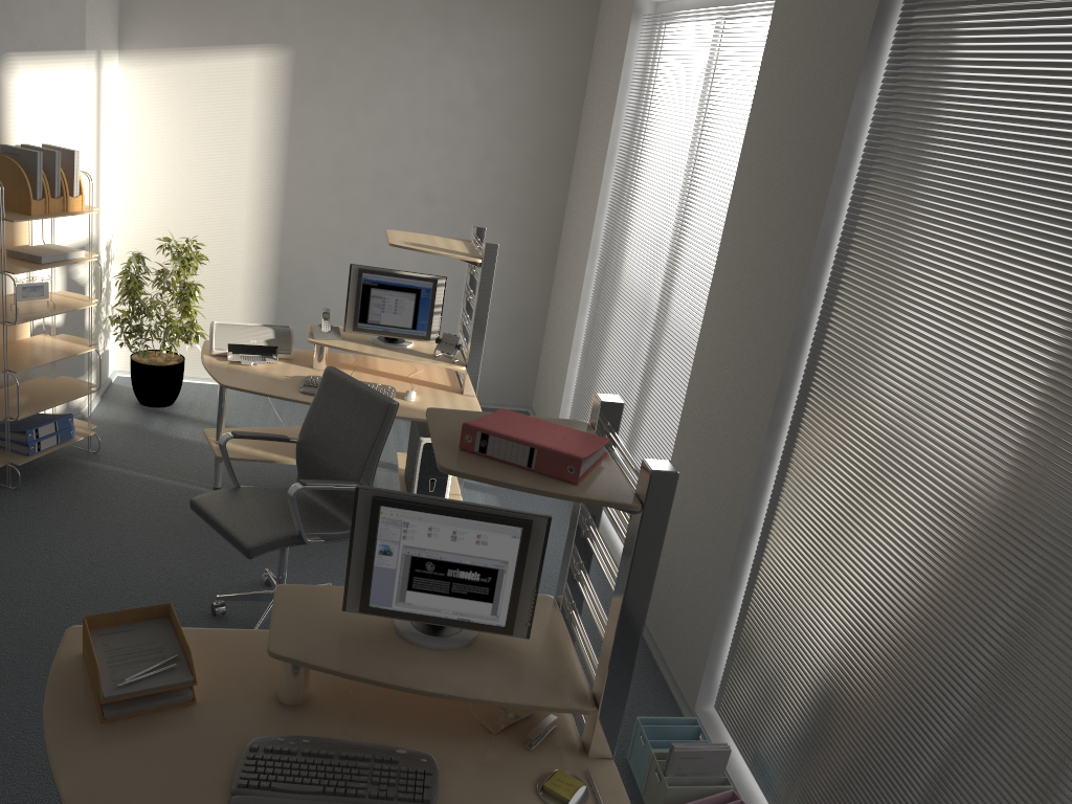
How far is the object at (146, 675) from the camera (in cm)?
235.0
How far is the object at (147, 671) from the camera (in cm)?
237.8
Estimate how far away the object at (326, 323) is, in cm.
504.3
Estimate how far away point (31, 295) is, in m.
4.689
